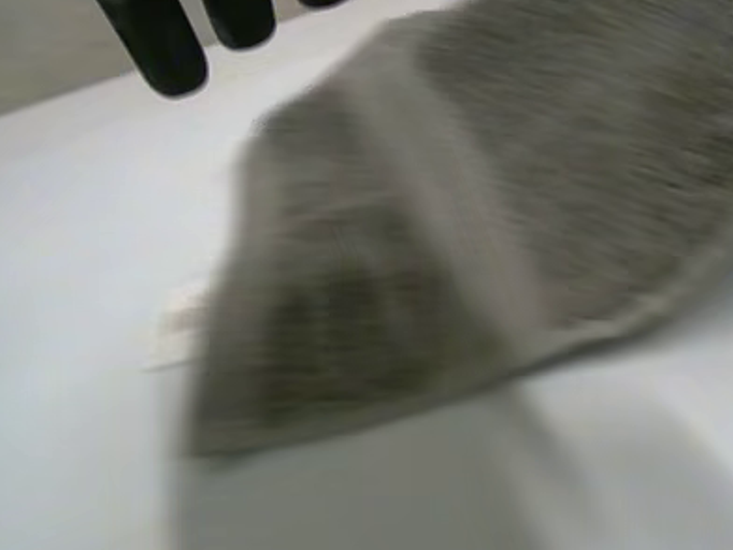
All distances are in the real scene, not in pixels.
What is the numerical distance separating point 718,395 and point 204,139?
1.049ft

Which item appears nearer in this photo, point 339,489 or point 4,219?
point 339,489

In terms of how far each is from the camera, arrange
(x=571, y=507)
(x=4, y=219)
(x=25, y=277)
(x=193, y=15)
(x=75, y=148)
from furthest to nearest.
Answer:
(x=193, y=15) > (x=75, y=148) > (x=4, y=219) > (x=25, y=277) > (x=571, y=507)

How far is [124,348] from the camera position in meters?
0.258

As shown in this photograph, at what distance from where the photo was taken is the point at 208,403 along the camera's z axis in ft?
0.727

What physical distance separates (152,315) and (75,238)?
9.8 cm

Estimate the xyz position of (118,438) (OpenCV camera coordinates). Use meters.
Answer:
(-0.070, 0.046, 0.221)

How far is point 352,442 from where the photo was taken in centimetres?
19.5

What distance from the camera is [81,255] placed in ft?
1.079

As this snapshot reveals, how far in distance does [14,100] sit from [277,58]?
0.252m

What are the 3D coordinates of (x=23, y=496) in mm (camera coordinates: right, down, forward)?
(-92, 60, 213)

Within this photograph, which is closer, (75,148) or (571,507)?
(571,507)

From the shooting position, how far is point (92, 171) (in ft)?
1.382

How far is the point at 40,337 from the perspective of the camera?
11.01 inches

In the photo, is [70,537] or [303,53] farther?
[303,53]

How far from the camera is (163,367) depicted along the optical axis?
243 mm

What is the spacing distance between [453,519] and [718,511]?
57mm

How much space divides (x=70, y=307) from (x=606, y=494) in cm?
21.5

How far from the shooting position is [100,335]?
26.9 cm

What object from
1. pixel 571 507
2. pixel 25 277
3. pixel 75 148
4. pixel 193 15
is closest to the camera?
pixel 571 507

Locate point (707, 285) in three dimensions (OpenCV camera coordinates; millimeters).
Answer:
(99, 3, 204)

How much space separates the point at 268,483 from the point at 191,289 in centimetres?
10.5

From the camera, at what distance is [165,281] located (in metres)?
0.288
